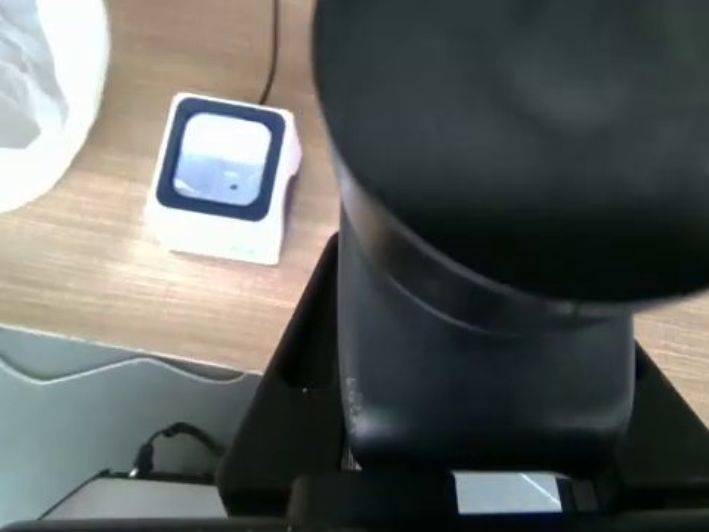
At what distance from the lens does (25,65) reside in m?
0.454

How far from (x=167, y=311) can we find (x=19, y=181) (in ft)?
0.531

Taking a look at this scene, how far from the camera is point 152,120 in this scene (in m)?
0.457

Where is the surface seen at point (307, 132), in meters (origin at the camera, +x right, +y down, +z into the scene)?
(-0.042, -0.127, 0.462)

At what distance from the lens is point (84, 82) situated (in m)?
0.452

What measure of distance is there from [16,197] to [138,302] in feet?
0.440

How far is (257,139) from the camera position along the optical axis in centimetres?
40.2

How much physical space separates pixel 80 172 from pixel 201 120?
12.6cm

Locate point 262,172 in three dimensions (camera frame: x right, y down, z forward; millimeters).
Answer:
(-72, -75, 393)

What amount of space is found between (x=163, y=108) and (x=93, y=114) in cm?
5.8

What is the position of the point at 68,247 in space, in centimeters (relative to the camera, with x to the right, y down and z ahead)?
(-23.5, -1.5, 41.9)

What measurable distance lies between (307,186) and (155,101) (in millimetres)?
164

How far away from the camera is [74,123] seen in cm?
43.8

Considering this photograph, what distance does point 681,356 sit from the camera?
0.419m

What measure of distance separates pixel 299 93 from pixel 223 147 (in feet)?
0.387

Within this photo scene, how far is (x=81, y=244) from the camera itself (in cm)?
42.0

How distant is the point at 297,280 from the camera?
42.1cm

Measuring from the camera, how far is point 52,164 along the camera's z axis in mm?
424
